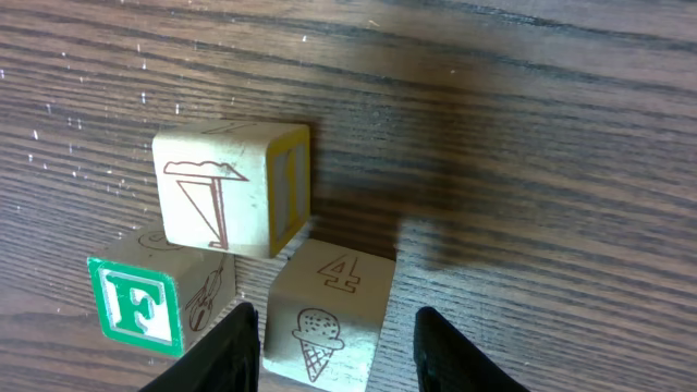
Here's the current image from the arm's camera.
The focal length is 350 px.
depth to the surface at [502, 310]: 11 cm
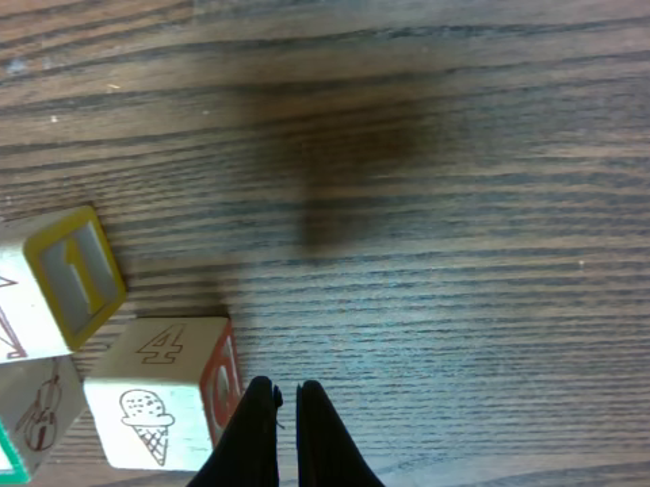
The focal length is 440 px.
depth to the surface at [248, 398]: 8 cm
